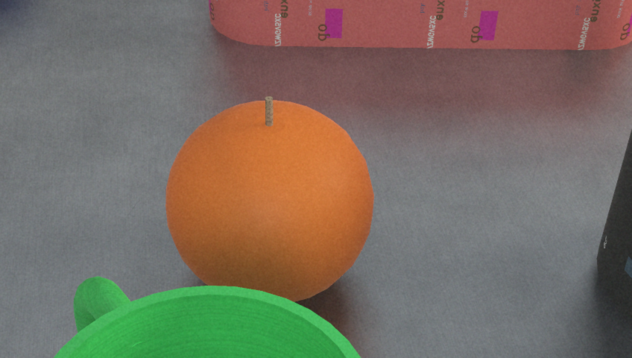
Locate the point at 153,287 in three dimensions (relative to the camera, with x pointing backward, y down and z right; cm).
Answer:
(-35.1, 3.9, -5.8)

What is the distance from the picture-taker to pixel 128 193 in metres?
0.39

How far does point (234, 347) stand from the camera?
24.9 cm

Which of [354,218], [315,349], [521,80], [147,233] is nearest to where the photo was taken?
[315,349]

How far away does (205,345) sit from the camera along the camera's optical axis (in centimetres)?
24.9

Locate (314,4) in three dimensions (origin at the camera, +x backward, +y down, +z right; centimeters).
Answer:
(-46.7, -8.4, -0.1)

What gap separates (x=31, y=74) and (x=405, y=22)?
0.18 meters

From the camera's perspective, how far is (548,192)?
39.7 centimetres

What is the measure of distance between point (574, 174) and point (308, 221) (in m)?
0.15

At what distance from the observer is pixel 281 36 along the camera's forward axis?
0.48 m

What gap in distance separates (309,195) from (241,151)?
0.03 meters

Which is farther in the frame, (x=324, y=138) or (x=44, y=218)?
(x=44, y=218)

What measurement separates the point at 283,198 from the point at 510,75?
200 mm

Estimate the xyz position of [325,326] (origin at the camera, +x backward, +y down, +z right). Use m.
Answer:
(-0.230, 0.035, 0.002)

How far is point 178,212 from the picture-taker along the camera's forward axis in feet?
1.04

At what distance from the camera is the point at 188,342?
247mm

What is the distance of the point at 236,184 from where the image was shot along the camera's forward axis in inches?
11.99

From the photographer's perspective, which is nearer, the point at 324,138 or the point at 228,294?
the point at 228,294

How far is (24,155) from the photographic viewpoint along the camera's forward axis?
16.11 inches

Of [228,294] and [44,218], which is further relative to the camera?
[44,218]

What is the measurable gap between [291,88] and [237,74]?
2.8 cm

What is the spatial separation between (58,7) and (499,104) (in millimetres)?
234

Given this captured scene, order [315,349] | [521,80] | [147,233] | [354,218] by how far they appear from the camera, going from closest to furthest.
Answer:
[315,349] → [354,218] → [147,233] → [521,80]
